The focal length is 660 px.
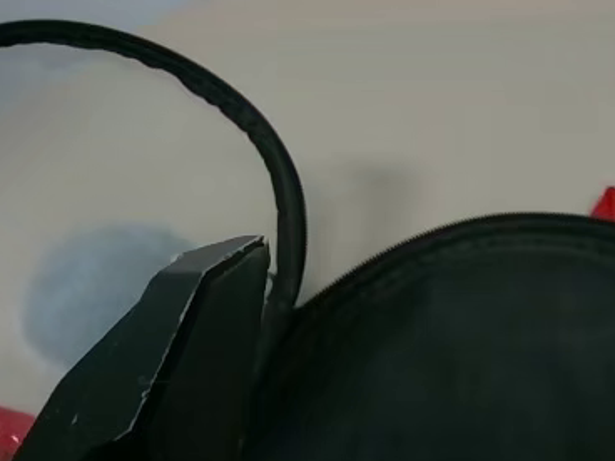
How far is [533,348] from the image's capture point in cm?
18.0

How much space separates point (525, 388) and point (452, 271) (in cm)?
4.9

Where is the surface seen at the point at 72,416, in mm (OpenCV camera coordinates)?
(-21, 17, 64)

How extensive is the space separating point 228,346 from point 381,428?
10.9cm

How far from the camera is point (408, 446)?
0.175 m

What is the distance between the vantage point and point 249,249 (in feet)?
0.310

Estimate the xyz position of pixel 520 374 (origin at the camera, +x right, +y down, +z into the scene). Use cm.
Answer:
(5.7, 3.9, 17.6)

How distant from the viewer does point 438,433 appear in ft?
0.572

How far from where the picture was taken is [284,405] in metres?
0.201

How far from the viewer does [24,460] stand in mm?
62

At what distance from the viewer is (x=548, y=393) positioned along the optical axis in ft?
0.554

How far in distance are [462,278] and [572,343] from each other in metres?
0.042

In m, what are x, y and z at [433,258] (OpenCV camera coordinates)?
(0.042, 0.009, 0.218)

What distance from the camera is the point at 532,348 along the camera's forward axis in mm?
180

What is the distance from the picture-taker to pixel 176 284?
78 millimetres

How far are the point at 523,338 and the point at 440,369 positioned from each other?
2.5 centimetres
